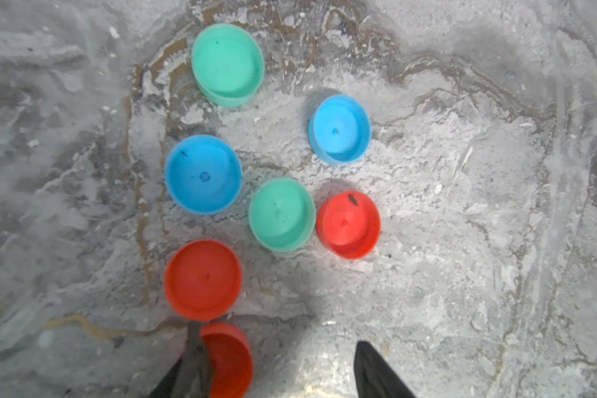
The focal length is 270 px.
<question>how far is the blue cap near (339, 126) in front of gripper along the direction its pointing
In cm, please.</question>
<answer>~5.5 cm.</answer>
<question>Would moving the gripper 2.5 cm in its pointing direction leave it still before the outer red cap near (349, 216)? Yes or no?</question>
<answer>Yes.</answer>
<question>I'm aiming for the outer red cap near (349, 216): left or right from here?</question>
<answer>Right.</answer>
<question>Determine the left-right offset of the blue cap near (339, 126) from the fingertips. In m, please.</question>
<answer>Right 0.025 m.</answer>
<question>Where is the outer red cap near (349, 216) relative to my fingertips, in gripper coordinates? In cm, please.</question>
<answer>Right 2.9 cm, up 3.2 cm, forward 3.8 cm.</answer>
